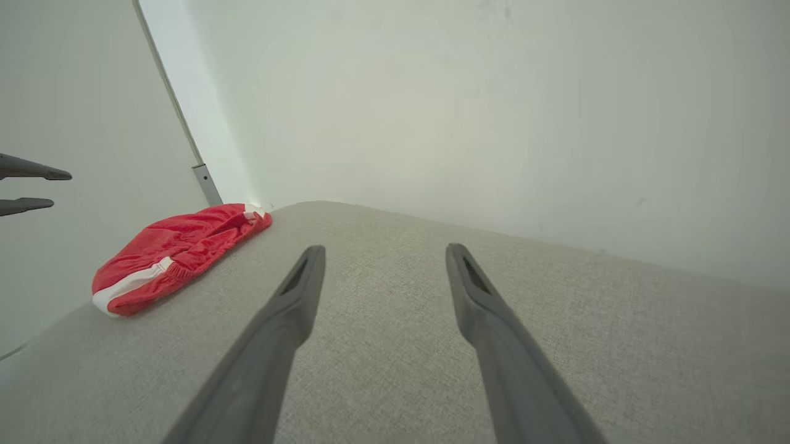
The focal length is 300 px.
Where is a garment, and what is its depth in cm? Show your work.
Location: (179, 247)
Edge pixels: (96, 305), (239, 204)
Size in pixels = √((239 − 96)² + (305 − 204)²) = 175 px
Real size ≈ 24.9 cm
Depth = focal length × real size ÷ size in pixels = 300 × 24.9 ÷ 175 = 42.7 cm
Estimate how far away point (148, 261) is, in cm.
34.8
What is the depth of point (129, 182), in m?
0.860
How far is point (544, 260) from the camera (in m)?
0.291
